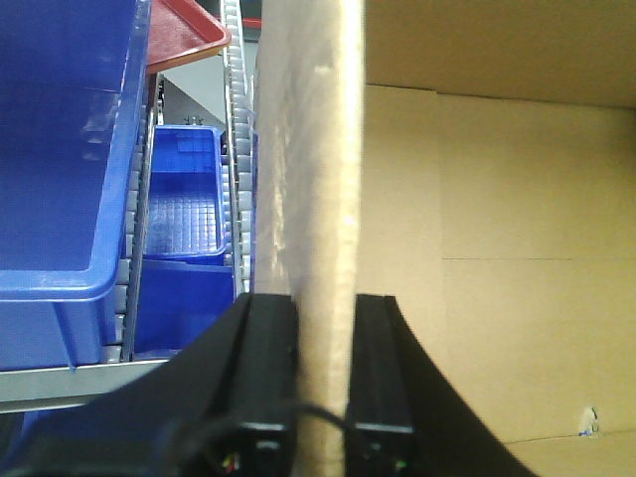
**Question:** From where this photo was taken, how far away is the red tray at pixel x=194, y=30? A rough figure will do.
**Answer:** Around 94 cm.

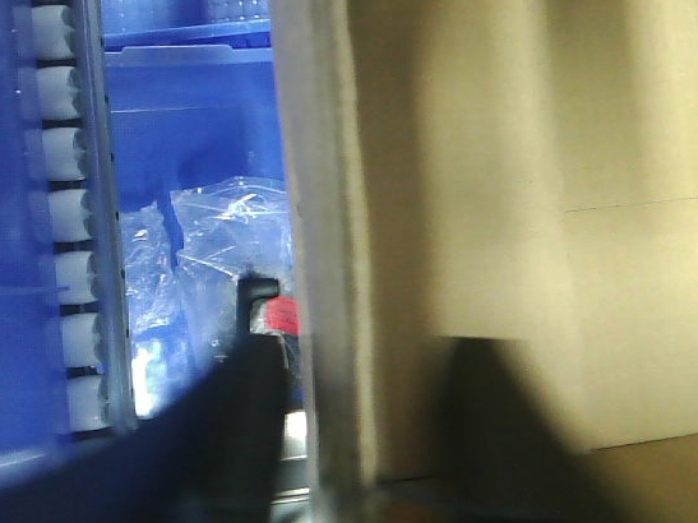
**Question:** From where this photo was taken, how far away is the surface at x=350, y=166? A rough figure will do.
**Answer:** Around 8 cm.

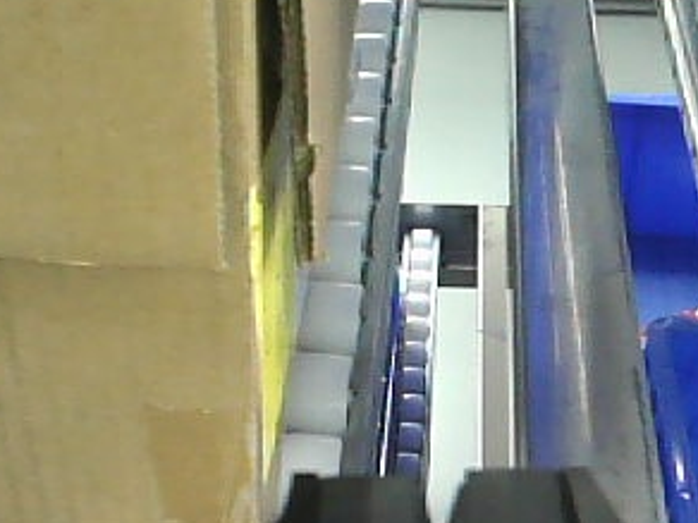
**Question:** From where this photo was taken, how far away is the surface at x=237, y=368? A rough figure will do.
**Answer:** Around 26 cm.

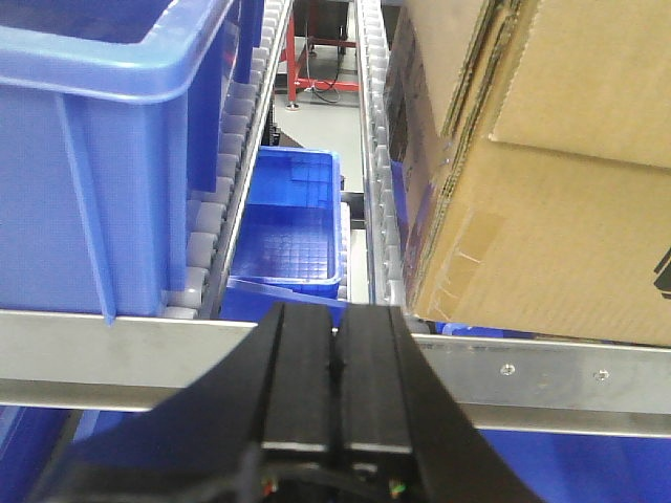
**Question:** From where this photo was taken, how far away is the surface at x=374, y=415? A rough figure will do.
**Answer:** Around 8 cm.

